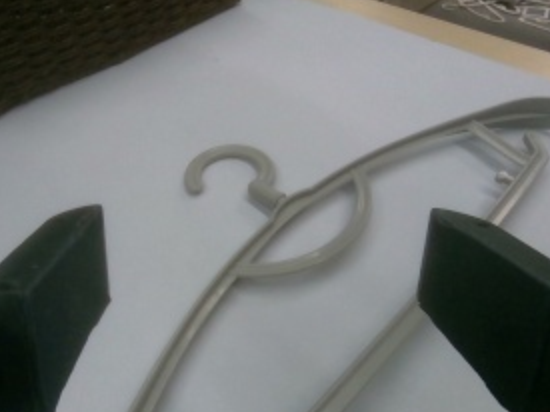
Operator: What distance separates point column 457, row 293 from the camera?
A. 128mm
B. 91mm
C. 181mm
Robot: B
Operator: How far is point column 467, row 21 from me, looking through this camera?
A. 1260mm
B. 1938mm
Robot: B
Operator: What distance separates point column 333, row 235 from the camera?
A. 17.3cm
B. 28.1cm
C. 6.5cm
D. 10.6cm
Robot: B
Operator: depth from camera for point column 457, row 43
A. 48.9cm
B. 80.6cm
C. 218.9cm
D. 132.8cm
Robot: A
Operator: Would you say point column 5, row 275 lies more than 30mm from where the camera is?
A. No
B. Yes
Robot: B
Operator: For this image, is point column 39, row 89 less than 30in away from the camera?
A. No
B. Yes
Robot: B
